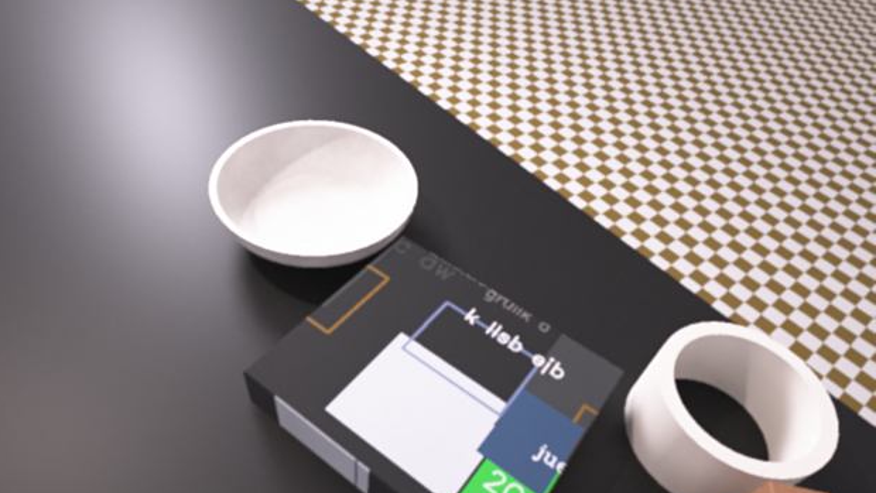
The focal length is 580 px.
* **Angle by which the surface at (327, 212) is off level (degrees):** 0
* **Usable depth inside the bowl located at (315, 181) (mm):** 29
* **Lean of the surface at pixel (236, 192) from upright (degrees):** 45
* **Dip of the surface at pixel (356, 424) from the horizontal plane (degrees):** 0
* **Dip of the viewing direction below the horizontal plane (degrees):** 45
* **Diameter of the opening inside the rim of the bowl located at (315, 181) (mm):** 129
